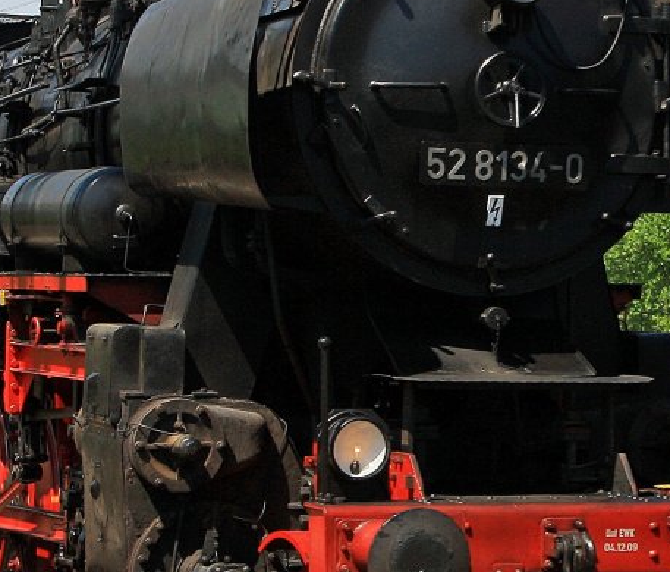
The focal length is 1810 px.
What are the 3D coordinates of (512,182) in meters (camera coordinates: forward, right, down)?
(7.56, 0.74, -0.43)

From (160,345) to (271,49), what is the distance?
1.40 m

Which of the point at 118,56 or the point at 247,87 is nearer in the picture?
the point at 247,87

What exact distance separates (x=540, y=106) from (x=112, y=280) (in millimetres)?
2299

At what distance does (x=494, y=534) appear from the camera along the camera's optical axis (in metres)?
6.87

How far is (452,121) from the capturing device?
744 cm

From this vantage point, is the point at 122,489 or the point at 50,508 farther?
the point at 50,508

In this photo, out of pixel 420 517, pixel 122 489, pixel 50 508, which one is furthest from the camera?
pixel 50 508

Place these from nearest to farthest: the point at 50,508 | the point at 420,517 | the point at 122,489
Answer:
the point at 420,517 < the point at 122,489 < the point at 50,508

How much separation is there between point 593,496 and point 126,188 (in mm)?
2766

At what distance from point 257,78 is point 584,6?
146cm

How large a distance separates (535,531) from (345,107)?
5.94ft

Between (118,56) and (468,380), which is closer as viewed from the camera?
(468,380)

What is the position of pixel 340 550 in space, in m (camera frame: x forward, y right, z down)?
(6.76, 0.02, 0.98)

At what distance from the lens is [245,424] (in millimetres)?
7501

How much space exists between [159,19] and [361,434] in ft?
7.32

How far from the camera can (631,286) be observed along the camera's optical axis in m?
9.52

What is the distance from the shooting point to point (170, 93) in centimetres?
772

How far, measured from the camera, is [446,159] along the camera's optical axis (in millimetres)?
7422

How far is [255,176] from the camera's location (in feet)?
23.6

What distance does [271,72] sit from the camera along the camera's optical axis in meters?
7.39

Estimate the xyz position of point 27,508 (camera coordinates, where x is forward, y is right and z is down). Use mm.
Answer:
(9869, -1683, 1215)

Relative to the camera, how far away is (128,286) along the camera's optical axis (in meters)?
8.67
